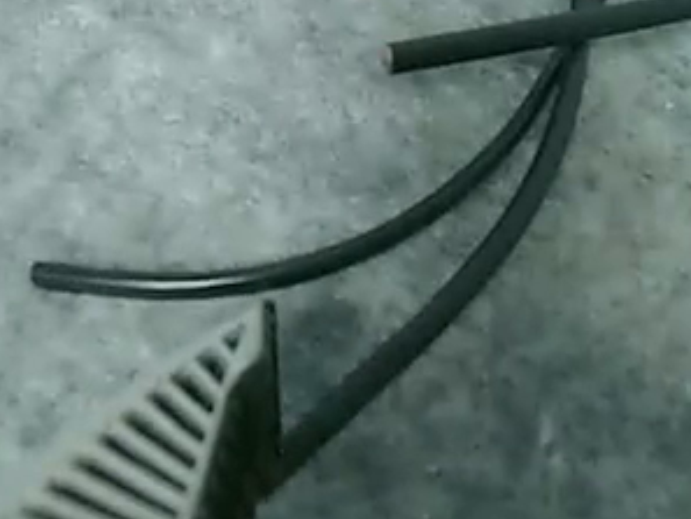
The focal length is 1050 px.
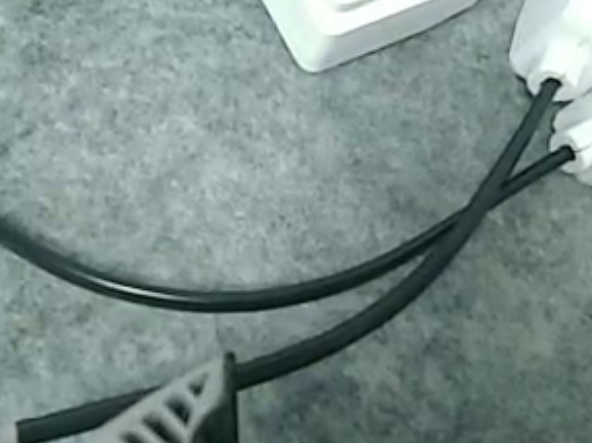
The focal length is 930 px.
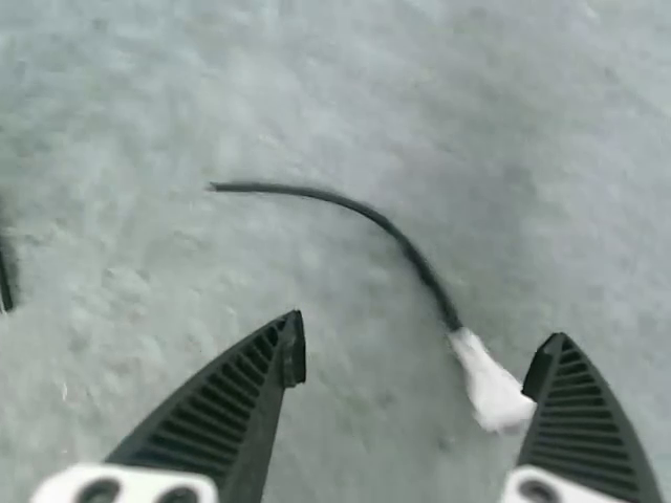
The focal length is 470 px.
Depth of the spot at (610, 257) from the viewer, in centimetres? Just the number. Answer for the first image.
16.9

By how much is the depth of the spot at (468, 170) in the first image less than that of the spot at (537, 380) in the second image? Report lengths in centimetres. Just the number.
2.5

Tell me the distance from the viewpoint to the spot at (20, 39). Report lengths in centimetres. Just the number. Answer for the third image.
16.5

